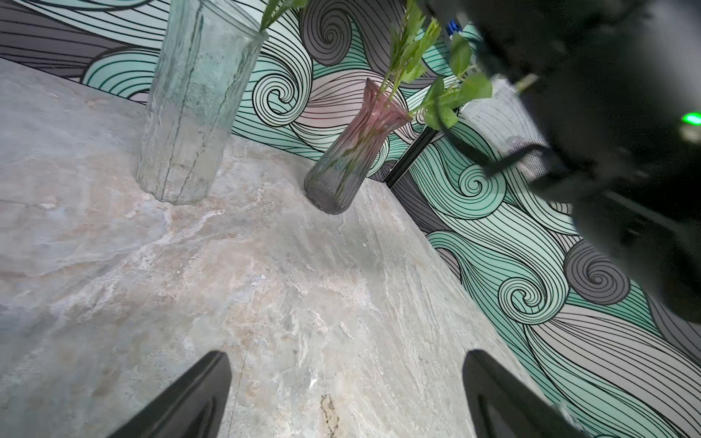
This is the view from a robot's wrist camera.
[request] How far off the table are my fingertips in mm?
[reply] 165 millimetres.
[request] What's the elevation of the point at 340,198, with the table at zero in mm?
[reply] 39 millimetres.
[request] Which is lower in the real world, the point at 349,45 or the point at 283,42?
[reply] The point at 283,42.
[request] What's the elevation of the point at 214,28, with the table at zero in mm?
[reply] 187 millimetres.
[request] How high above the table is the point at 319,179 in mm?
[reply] 42 millimetres.
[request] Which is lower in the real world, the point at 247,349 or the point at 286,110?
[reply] The point at 247,349.
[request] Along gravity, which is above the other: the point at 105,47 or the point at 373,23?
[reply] The point at 373,23.
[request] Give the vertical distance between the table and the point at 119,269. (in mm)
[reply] 0 millimetres.
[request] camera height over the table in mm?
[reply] 244 millimetres.
